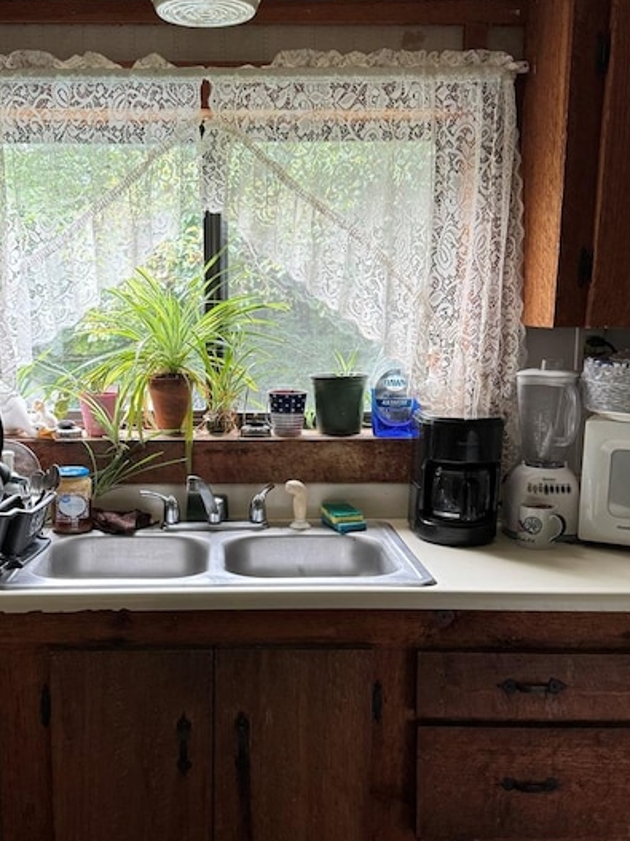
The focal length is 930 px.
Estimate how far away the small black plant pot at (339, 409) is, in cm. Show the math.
Opposite edges: (338, 374), (338, 437)
Real span ≈ 15.7 cm
Apparent span = 437 − 374 = 63 px
Depth = focal length × real span / apparent span = 930 × 15.7 / 63 = 231.8 cm
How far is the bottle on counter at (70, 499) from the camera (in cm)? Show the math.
Opposite edges: (74, 466), (71, 533)
Real span ≈ 15.7 cm
Apparent span = √((74 − 71)² + (533 − 466)²) = 67 px
Depth = focal length × real span / apparent span = 930 × 15.7 / 67 = 217.9 cm
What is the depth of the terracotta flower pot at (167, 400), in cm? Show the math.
Opposite edges: (170, 373), (170, 435)
Real span ≈ 15.0 cm
Apparent span = 435 − 373 = 62 px
Depth = focal length × real span / apparent span = 930 × 15.0 / 62 = 225.0 cm
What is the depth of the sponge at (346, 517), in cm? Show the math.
Opposite edges: (320, 517), (364, 517)
Real span ≈ 10.6 cm
Apparent span = 364 − 320 = 44 px
Depth = focal length × real span / apparent span = 930 × 10.6 / 44 = 224.0 cm
